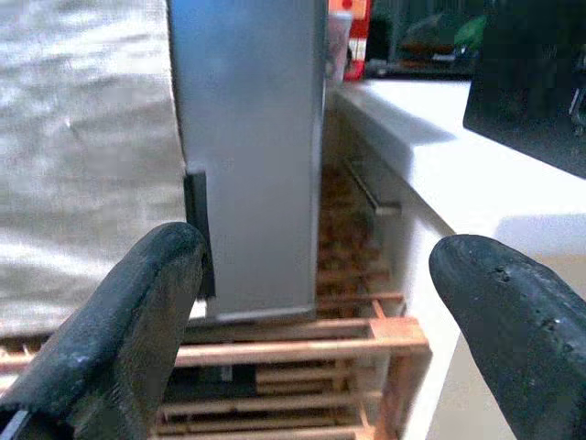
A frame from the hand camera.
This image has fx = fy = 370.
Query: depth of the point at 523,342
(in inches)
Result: Looks like 2.7 inches.
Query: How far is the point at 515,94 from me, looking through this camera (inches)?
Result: Close to 14.1 inches.
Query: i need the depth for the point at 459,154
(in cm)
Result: About 34.9 centimeters from the camera.
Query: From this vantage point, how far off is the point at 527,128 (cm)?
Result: The camera is 34.4 centimeters from the point at 527,128.
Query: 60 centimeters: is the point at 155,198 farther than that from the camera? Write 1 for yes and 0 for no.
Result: 0
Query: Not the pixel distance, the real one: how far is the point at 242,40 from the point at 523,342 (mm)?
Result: Roughly 231 millimeters.
